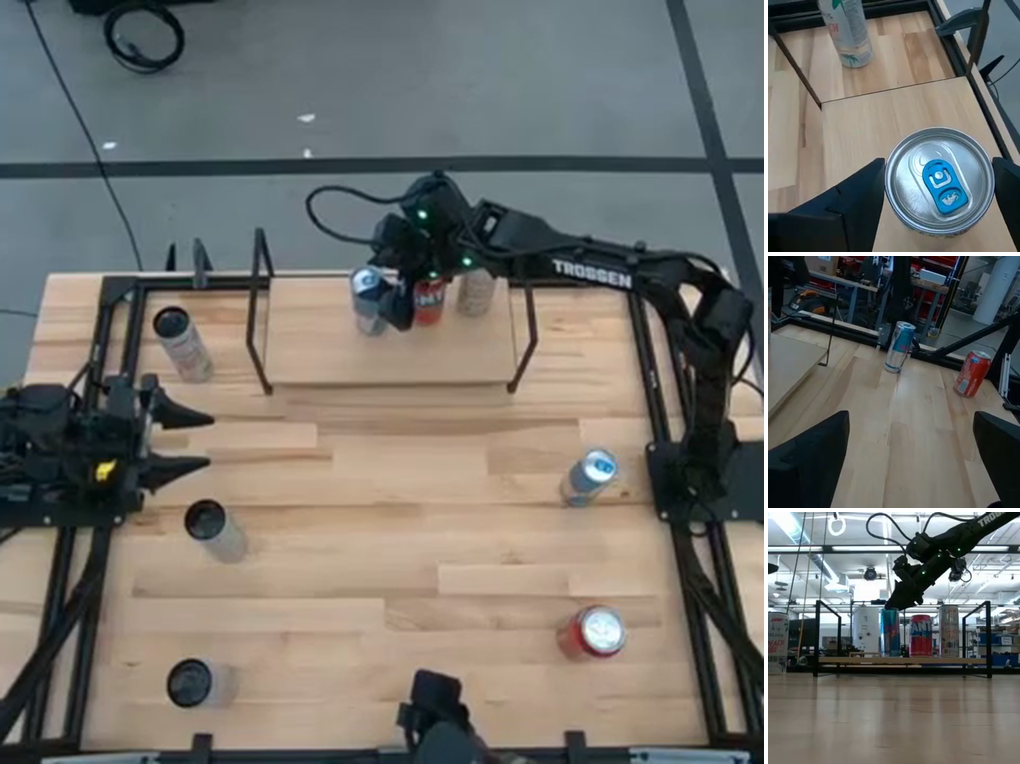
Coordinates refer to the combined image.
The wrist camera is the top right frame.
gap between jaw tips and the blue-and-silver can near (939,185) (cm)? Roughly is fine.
1

